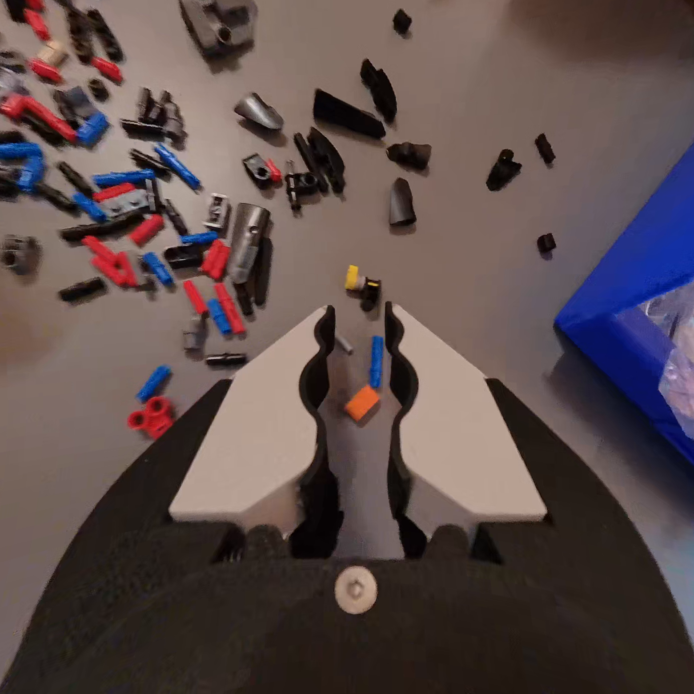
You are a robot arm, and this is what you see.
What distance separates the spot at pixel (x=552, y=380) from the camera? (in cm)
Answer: Around 18.3 centimeters.
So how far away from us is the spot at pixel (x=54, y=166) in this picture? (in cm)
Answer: Around 15.9 centimeters.
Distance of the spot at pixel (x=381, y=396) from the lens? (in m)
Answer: Around 0.168 meters.
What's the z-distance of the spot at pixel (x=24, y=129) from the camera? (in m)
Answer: Around 0.160 meters.
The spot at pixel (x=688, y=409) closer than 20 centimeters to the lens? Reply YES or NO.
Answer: YES.
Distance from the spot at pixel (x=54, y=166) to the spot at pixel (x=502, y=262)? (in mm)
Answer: Around 214 millimeters.
